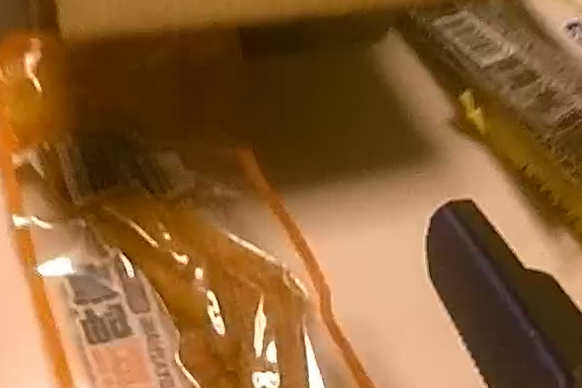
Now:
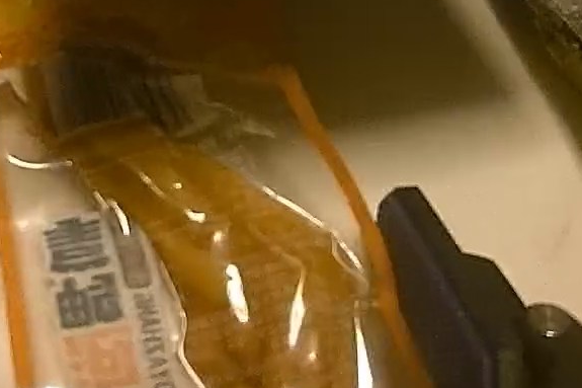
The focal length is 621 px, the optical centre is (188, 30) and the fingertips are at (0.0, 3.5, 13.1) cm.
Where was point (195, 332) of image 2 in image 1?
[186, 342]
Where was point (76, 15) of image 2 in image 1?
[78, 105]
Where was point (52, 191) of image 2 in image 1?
[70, 245]
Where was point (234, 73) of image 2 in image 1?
[204, 148]
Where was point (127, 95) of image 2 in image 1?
[123, 168]
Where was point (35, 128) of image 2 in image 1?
[53, 196]
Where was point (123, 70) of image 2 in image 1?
[119, 148]
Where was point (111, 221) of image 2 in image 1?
[117, 265]
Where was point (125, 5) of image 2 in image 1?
[116, 96]
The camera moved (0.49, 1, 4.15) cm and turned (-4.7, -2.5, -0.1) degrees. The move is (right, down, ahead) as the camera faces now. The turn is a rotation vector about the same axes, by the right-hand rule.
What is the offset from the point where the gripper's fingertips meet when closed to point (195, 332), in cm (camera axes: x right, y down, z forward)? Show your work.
Same point in image 1: (186, 342)
Lens distortion: too large to triangulate
Depth by eye ≈ 10.2 cm
Right of the camera ≈ 0.1 cm
Down from the camera ≈ 5.4 cm
Offset = (right, down, depth) - fingertips = (0.1, 5.4, 10.2) - (0.0, 3.5, 13.1) = (0.1, 1.9, -2.9) cm
Between the fingers? maybe
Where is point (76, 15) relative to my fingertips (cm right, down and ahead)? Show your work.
Same point in image 1: (78, 105)
Lens distortion: small
Corrected for the turn = (78, 105) rotated by (4.7, 2.5, 0.1) degrees = (106, 53)
Shift in y = 53 - 15 = 38 px
Pixels from centre = 53 - 30 = 23 px
Depth = (focal length * move down - pixels from centre * move ahead) / shift = (621 * 1 - 23 * 4.15) / 38 = (621 - 95.45) / 38 = 525.55 / 38 = 13.8 cm
Right of the camera = (x - centre x) * depth / focal length = (76 - 188) * 13.8 / 621 = -2.5 cm
Down from the camera = (y - centre y) * depth / focal length = (15 - 30) * 13.8 / 621 = -0.3 cm
Offset = (right, down, depth) - fingertips = (-2.5, -0.3, 13.8) - (0.0, 3.5, 13.1) = (-2.5, -3.8, 0.7) cm
Between the fingers? no
